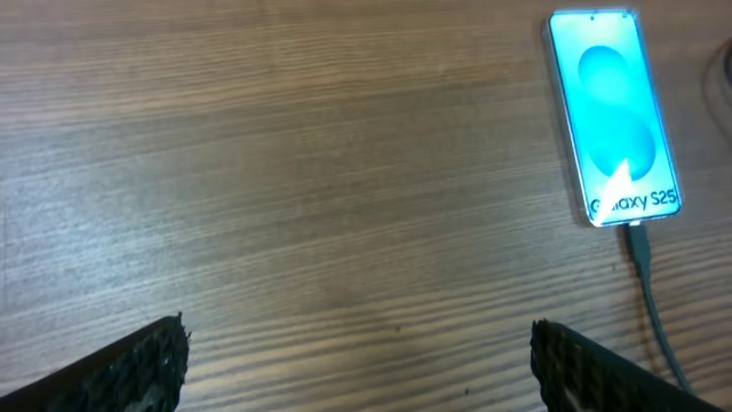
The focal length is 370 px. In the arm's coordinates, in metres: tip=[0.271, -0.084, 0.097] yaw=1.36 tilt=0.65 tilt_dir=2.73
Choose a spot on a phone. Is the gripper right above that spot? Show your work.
Phone: pixel (623, 166)
Where the gripper would land: (334, 303)
Offset right in the picture ~ 0.189 m
Offset up in the picture ~ 0.086 m
Picture right, in the arm's axes = (cos(yaw), sin(yaw)) = (cos(1.36), sin(1.36)) = (0.209, 0.978)
Picture up, in the arm's axes = (-sin(yaw), cos(yaw)) = (-0.978, 0.209)
Move = offset right * picture right + offset up * picture up = 0.189 * (0.209, 0.978) + 0.086 * (-0.978, 0.209) = (-0.045, 0.203) m
Target = tip + move = (0.271, -0.084) + (-0.045, 0.203) = (0.226, 0.119) m
Length of the move = sqrt((-0.045)**2 + 0.203**2) = 0.208 m
Lined up (within 0.02 m)? 0.208 >= 0.02, so no
